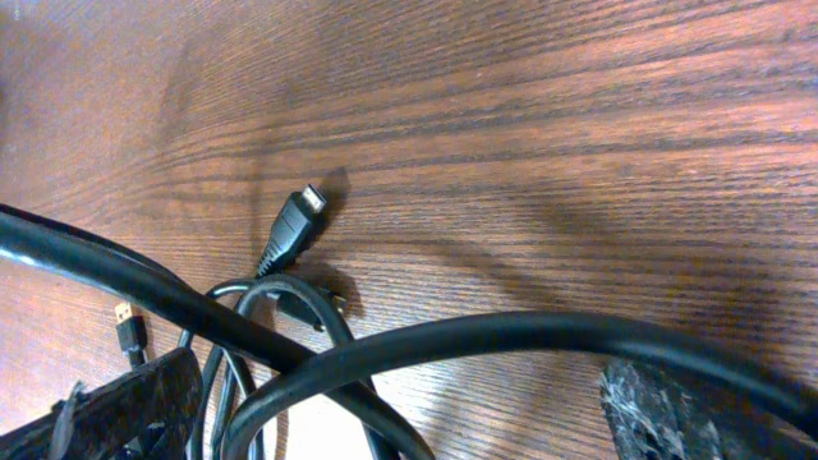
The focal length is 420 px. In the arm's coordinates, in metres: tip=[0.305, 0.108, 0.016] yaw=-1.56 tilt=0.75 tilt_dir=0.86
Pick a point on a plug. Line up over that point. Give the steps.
Plug: at (294, 224)
Where the gripper would land: (404, 380)
Gap right in the picture ~ -0.069 m
Gap up in the picture ~ 0.038 m
Picture right, in the arm's axes = (cos(yaw), sin(yaw)) = (cos(-1.56), sin(-1.56)) = (0.011, -1.000)
Picture up, in the arm's axes = (-sin(yaw), cos(yaw)) = (1.000, 0.011)
Move = gap right * picture right + gap up * picture up = -0.069 * (0.011, -1.000) + 0.038 * (1.000, 0.011) = (0.037, 0.069) m
Target = tip + move = (0.305, 0.108) + (0.037, 0.069) = (0.342, 0.177) m
Length of the move = sqrt(0.037**2 + 0.069**2) = 0.078 m
Already lined up (within 0.02 m)? 0.078 >= 0.02, so no
